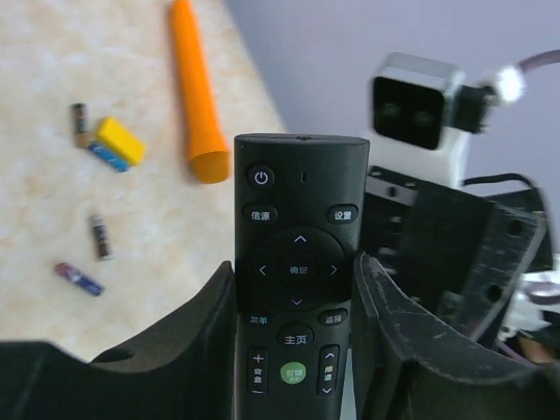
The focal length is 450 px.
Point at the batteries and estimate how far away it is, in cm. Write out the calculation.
Pixel: (101, 236)
Opposite edges: (94, 214), (105, 259)
Apparent size = sqrt((105 - 94)^2 + (259 - 214)^2) = 46 px
Physical size: about 4.4 cm
Distance from the camera = focal length * physical size / apparent size = 450 * 4.4 / 46 = 43.0 cm
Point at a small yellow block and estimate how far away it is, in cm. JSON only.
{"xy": [121, 139], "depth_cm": 44.6}
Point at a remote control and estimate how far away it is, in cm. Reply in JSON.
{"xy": [300, 184], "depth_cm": 13.3}
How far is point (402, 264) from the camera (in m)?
0.236
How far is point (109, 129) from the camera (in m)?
0.438
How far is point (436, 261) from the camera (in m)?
0.229
